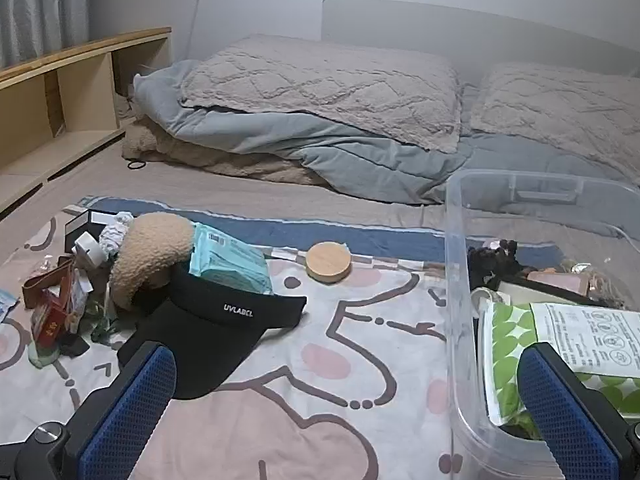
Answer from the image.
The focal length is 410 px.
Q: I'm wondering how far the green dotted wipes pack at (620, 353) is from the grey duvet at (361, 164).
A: 68.1 cm.
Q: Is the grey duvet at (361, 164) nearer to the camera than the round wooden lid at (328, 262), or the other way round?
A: The round wooden lid.
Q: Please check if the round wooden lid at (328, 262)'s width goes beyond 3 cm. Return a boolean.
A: True
